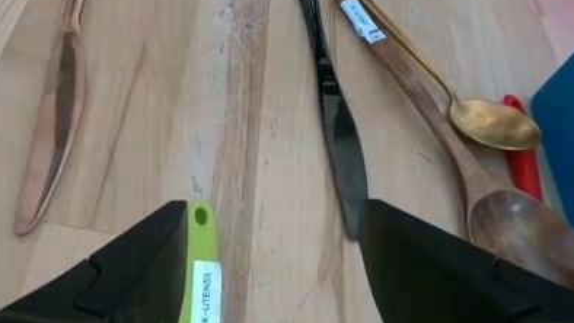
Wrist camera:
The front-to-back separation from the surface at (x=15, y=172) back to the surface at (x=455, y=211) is 81 millimeters.
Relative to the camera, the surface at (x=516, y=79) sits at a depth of 361 millimeters.
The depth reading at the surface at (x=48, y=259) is 188 millimeters.
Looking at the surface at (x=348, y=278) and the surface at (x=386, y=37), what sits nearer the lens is the surface at (x=348, y=278).
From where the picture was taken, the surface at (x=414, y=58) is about 330 millimeters away.
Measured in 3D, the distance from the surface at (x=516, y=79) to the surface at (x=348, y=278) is 218 millimeters.
